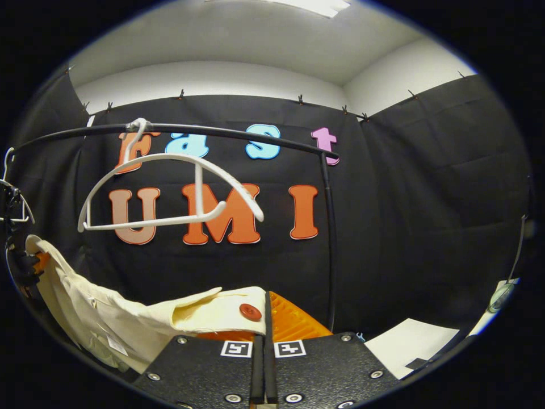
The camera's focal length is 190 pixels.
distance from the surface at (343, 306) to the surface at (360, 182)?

900 mm.

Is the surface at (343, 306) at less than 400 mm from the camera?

No.

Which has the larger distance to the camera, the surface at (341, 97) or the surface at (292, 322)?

The surface at (341, 97).

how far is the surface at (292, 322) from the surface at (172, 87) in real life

1879 mm.

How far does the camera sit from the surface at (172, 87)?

1125 mm.

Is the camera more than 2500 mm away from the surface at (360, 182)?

No.

